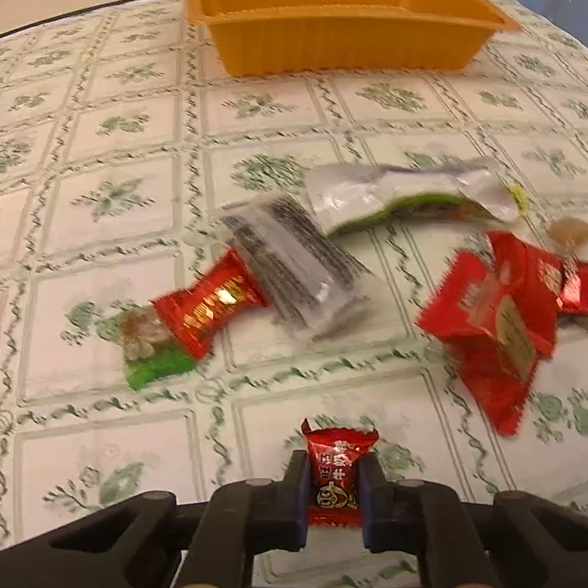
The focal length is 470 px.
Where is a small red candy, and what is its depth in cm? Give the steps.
Pixel: (339, 472)
Edges: (326, 525), (340, 427)
Size in pixels = sqrt((340 - 326)^2 + (525 - 427)^2) = 99 px
Physical size: about 3.3 cm
Depth = focal length * physical size / size in pixels = 470 * 3.3 / 99 = 15.7 cm
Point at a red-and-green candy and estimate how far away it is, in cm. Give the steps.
Pixel: (189, 318)
Edges: (169, 293), (205, 355)
Size in pixels = sqrt((205 - 169)^2 + (355 - 293)^2) = 72 px
Physical size: about 3.2 cm
Depth = focal length * physical size / size in pixels = 470 * 3.2 / 72 = 20.9 cm
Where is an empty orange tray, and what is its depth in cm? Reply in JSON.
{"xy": [342, 54], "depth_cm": 32.4}
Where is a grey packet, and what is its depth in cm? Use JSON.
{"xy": [296, 264], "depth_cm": 20.2}
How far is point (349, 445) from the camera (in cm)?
15.2
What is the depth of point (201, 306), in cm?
19.5
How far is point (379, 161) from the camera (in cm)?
28.0
